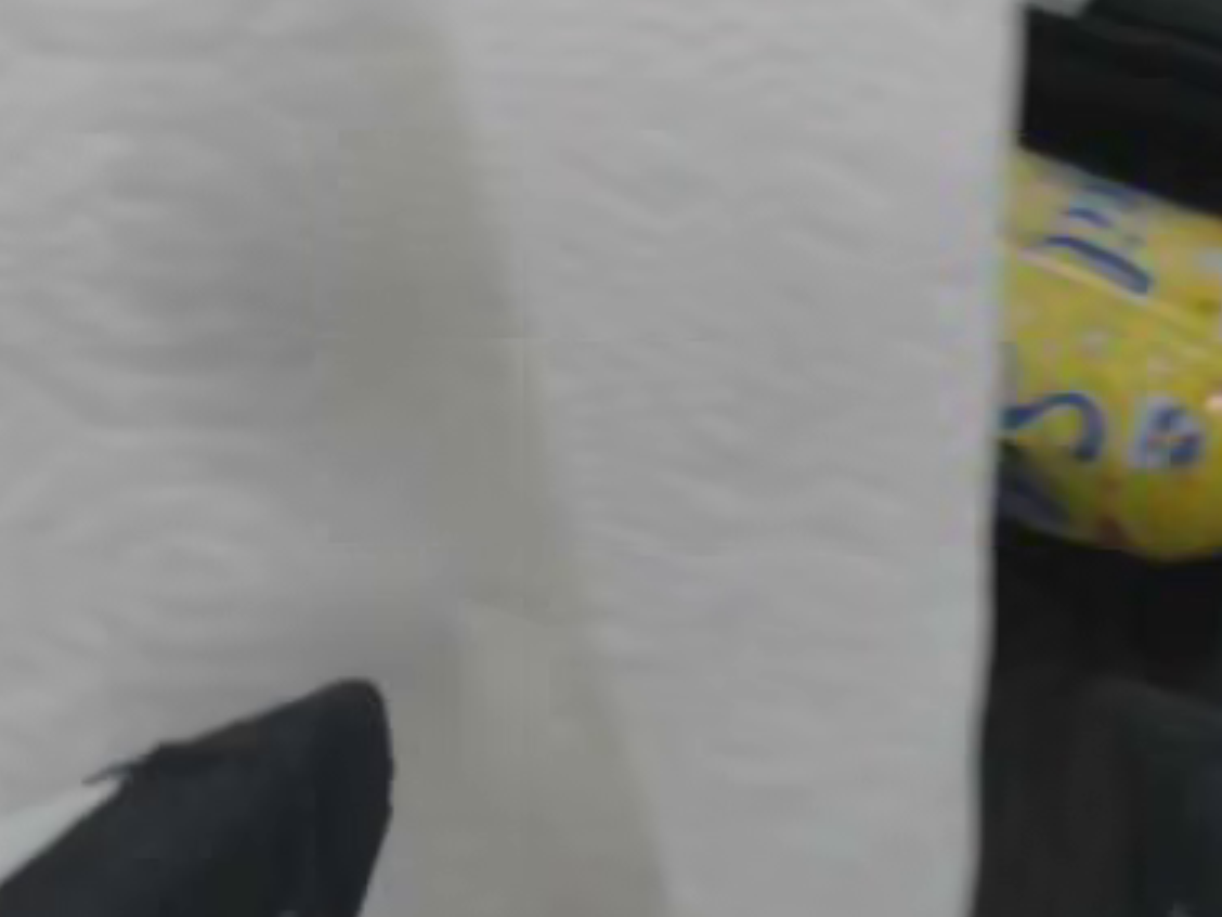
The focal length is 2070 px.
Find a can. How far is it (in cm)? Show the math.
Location: (1155, 346)
Endpoints: (1188, 558), (1196, 213)
Size in pixels = √((1196 - 1188)² + (558 - 213)²) = 345 px
Actual size ≈ 6.4 cm
Depth = focal length × actual size / size in pixels = 2070 × 6.4 / 345 = 38.4 cm
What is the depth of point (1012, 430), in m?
0.390
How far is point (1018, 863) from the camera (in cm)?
35.2
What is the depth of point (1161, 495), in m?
0.380
